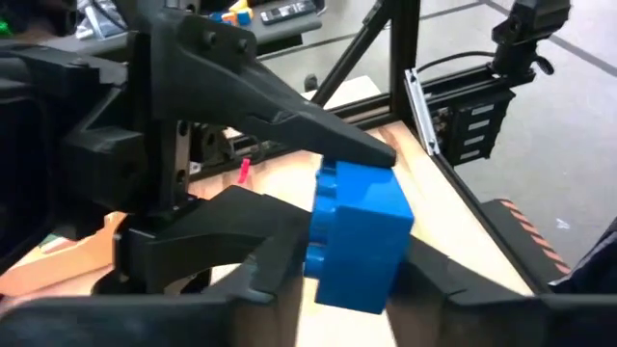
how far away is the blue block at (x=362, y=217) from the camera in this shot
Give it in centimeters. ~7.5 cm.
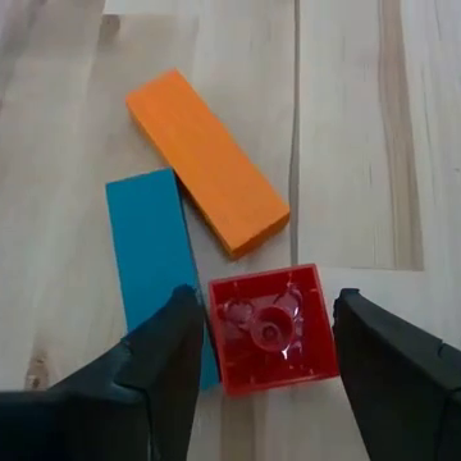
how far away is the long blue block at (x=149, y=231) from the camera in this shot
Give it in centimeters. ~13.5 cm.
